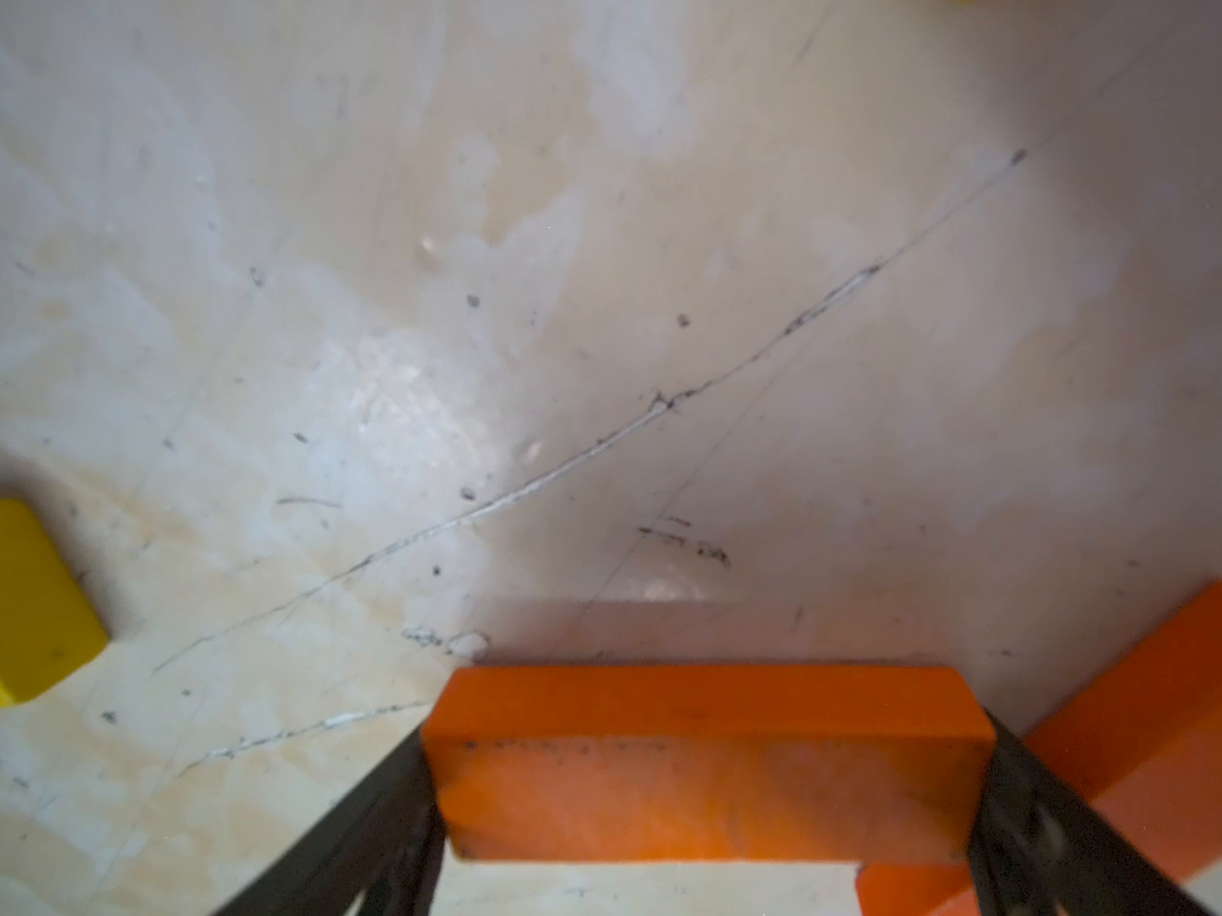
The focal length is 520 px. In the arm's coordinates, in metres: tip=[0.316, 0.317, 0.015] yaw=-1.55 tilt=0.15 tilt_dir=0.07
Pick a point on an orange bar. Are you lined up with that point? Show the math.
Orange bar: at (709, 767)
Going straight down, the gripper lands at: (683, 752)
Offset right in the picture ≈ 0.004 m
Offset up in the picture ≈ 0.009 m (measured in the arm's xy plane; from this camera angle, the point appears below the landing spot)
Picture right, in the arm's axes = (cos(yaw), sin(yaw)) = (cos(-1.55), sin(-1.55)) = (0.021, -1.000)
Picture up, in the arm's axes = (-sin(yaw), cos(yaw)) = (1.000, 0.021)
Move = offset right × picture right + offset up × picture up = 0.004 × (0.021, -1.000) + 0.009 × (1.000, 0.021) = (0.009, -0.004) m
Target = tip + move = (0.316, 0.317) + (0.009, -0.004) = (0.325, 0.313) m
Length of the move = √(0.009² + (-0.004)²) = 0.010 m
Lined up (within 0.02 m)? 0.010 < 0.02, so yes
